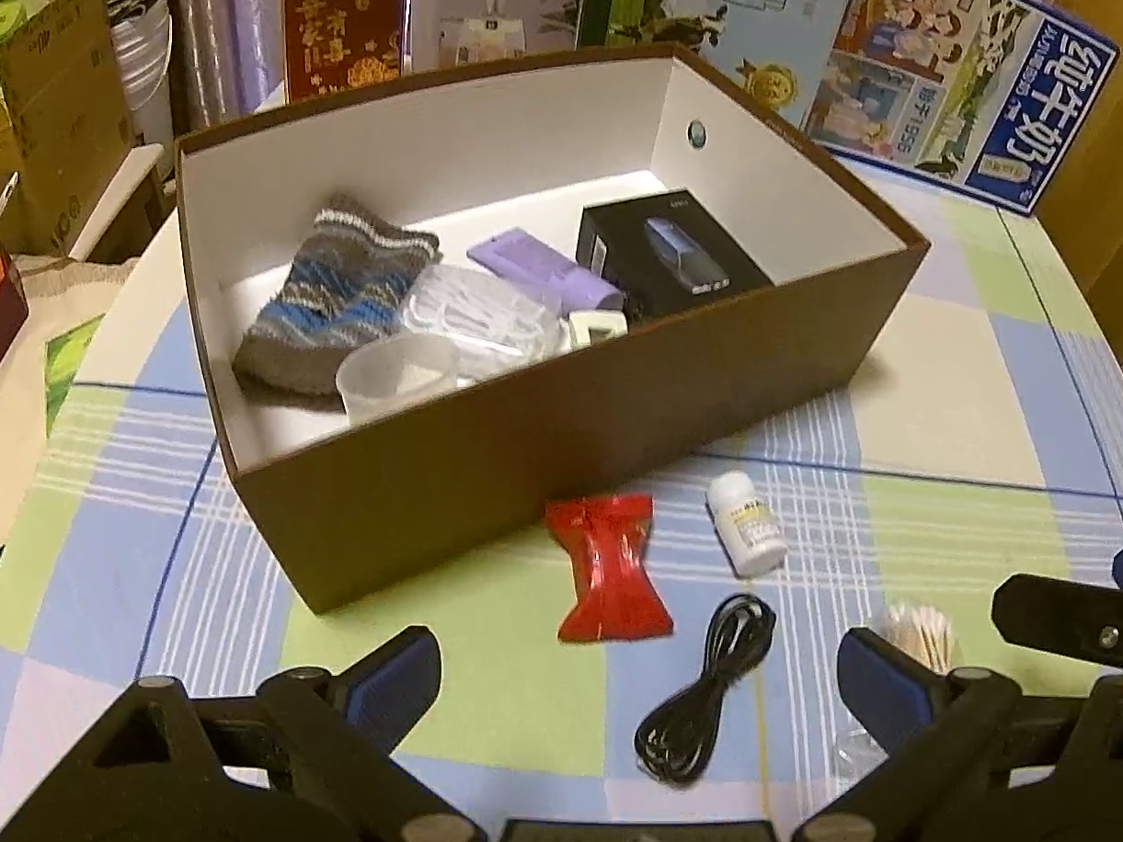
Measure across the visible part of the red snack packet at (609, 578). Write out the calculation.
Actual size ~ 6.6 cm
Opposite edges: (600, 497), (616, 639)
Size in the image = sqrt((616 - 600)**2 + (639 - 497)**2) = 143 px
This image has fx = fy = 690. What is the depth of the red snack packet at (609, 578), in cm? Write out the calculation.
Depth = focal length * actual size / size in the image = 690 * 6.6 / 143 = 31.8 cm
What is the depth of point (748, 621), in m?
0.31
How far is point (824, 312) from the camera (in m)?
0.32
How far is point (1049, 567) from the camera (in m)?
0.37
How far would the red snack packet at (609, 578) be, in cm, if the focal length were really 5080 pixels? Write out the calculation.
Depth = focal length * actual size / size in the image = 5080 * 6.6 / 143 = 234.5 cm
